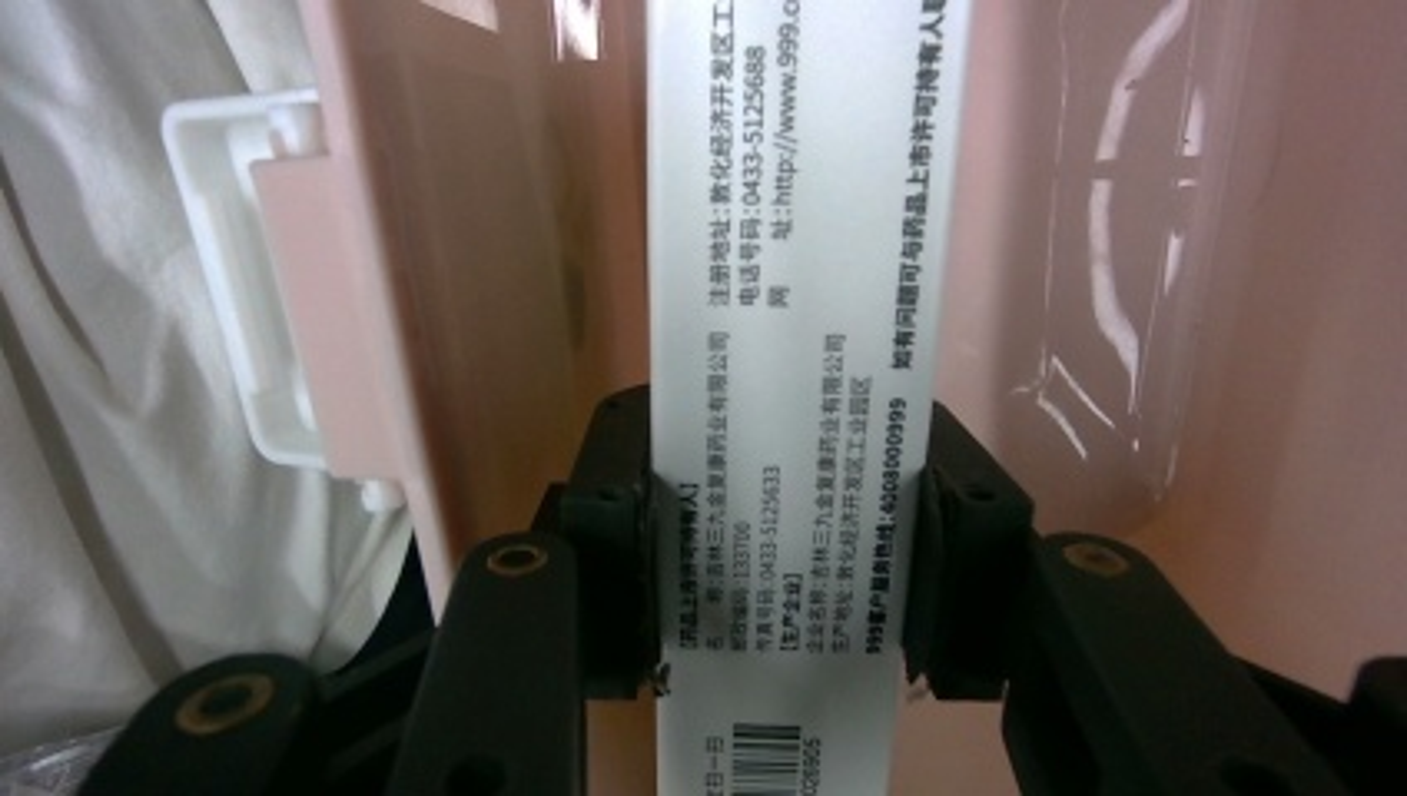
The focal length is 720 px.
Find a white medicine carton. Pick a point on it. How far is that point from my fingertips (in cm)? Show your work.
Where the fingertips would meet: at (758, 452), depth ≈ 11.2 cm
White medicine carton: at (781, 250), depth ≈ 7.4 cm
Forward = object depth - fingertip depth = 7.4 - 11.2 = -3.8 cm
Right of the fingertips ≈ -0.1 cm
Down from the fingertips ≈ -2.4 cm
Total distance = sqrt(forward^2 + right^2 + down^2) = sqrt((-3.8)^2 + (-0.1)^2 + (-2.4)^2) = 4.5 cm
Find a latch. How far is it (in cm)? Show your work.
Location: (250, 283)
Edges: (238, 99), (244, 417)
Size in the image = sqrt((244 - 238)^2 + (417 - 99)^2) = 318 px
Actual size ≈ 4.1 cm
Distance from the camera = focal length * actual size / size in the image = 720 * 4.1 / 318 = 9.3 cm
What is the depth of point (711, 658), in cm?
8.9
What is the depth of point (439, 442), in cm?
7.5
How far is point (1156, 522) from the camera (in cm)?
20.2
